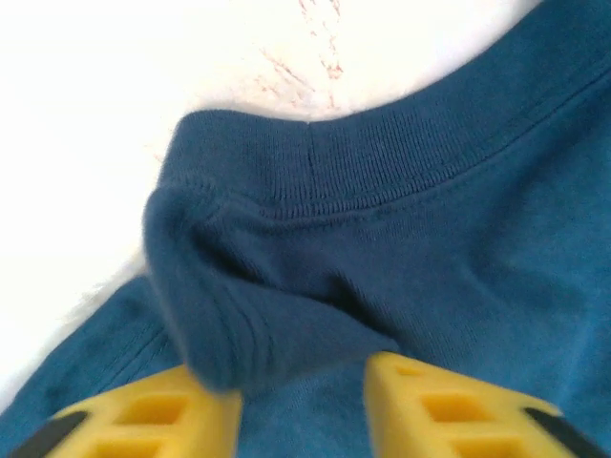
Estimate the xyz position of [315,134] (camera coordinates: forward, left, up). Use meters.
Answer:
(0.088, -0.004, 0.023)

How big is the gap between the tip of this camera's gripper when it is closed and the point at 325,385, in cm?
1.4

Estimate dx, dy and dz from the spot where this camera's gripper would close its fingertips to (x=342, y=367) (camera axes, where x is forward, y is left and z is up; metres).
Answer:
(0.008, -0.011, -0.002)

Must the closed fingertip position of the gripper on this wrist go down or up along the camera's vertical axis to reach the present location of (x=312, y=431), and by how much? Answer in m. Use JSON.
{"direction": "down", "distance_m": 0.023}

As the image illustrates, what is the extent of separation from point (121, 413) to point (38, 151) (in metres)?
0.06

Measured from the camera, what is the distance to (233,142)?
0.278ft

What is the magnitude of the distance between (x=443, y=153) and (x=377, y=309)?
4.1 centimetres

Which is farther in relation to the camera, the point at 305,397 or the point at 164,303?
the point at 305,397

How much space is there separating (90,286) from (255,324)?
0.04m

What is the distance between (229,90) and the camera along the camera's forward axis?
8.6cm

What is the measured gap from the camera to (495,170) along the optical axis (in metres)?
0.09

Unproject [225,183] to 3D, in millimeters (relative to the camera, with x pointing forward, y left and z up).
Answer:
(83, 17, 10)

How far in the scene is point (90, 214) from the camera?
0.09 metres

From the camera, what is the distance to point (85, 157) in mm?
86

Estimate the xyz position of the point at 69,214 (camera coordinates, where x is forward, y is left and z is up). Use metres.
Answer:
(0.089, 0.055, 0.004)

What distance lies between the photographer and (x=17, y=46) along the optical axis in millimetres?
78

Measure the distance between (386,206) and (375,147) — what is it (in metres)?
0.01

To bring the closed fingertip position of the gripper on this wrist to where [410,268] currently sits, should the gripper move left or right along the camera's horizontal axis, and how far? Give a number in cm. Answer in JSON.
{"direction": "right", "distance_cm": 2.8}

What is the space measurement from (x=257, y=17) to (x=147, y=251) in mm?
58

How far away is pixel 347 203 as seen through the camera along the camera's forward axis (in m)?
0.09

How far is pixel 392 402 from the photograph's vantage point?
0.07 meters

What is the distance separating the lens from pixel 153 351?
0.303 feet

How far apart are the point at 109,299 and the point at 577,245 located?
0.12 metres
